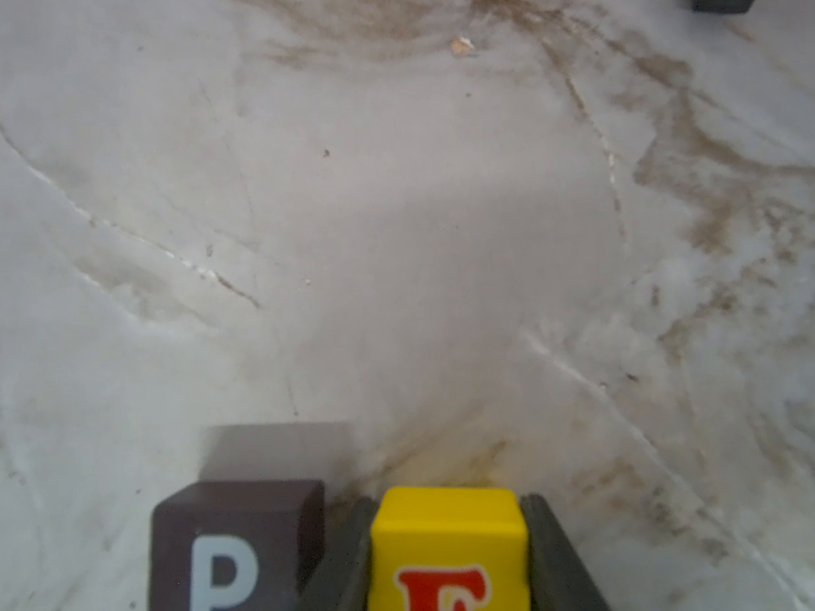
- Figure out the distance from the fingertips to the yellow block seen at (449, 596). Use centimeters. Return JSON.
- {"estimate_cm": 1.7}
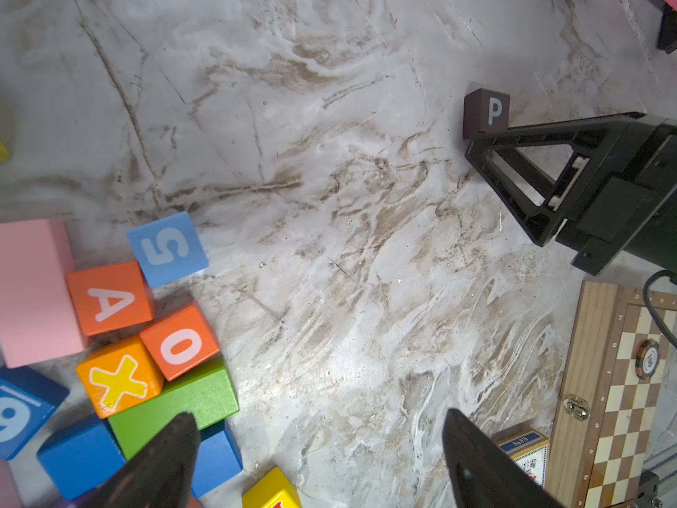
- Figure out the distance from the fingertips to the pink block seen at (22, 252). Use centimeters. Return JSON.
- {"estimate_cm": 14.6}
